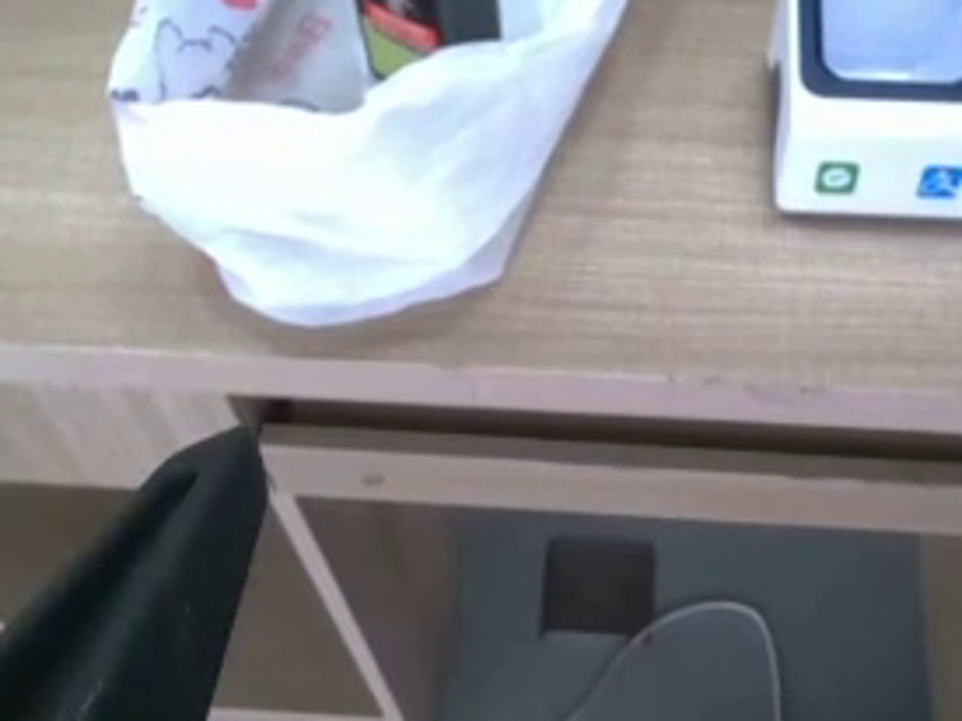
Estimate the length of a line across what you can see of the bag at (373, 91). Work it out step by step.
Actual size ≈ 19.5 cm
Endpoints: (110, 91), (582, 91)
Size in pixels = 582 - 110 = 472 px
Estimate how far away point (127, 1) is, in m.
0.596
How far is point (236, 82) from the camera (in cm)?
52.5
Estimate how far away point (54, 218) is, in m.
0.522
